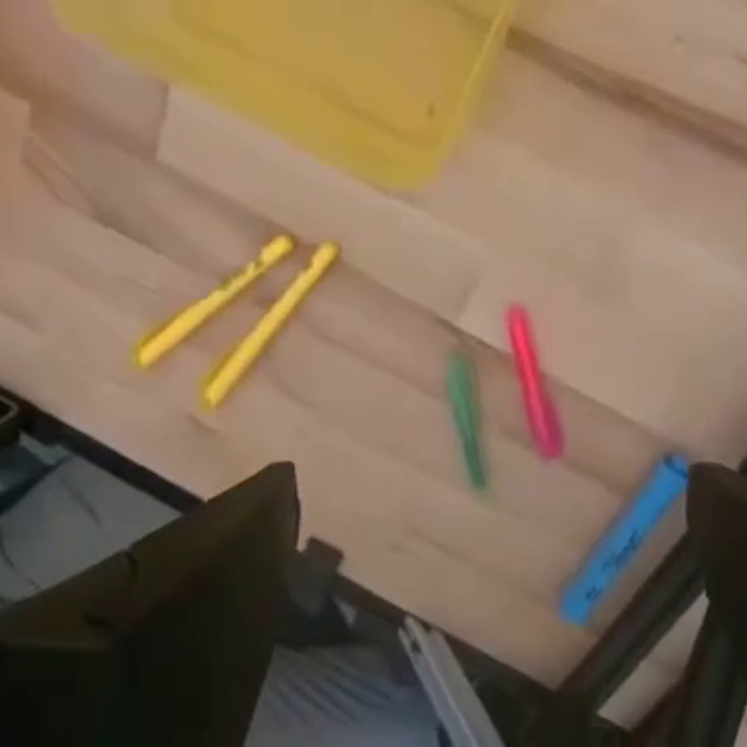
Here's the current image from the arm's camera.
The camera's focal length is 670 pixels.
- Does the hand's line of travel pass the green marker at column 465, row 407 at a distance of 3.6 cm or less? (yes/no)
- No
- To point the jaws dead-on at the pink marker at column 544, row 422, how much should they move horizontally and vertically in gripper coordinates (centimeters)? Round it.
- The sideways and vertical offset from the gripper's axis to the pink marker at column 544, row 422 is 5 cm right and 9 cm down.
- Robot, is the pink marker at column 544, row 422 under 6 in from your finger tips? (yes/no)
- No
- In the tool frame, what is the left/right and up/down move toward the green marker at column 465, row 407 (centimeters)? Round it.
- To line the gripper up with the green marker at column 465, row 407 in its own frame, it should move 1 cm right and 9 cm down.
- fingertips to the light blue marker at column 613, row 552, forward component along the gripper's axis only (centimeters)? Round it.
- Still 22 cm.
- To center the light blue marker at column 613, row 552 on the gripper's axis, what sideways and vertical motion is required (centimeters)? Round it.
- It's 9 cm right and 16 cm down in the gripper's frame.
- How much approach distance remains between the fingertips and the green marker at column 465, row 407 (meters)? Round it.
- Approximately 0.25 m.
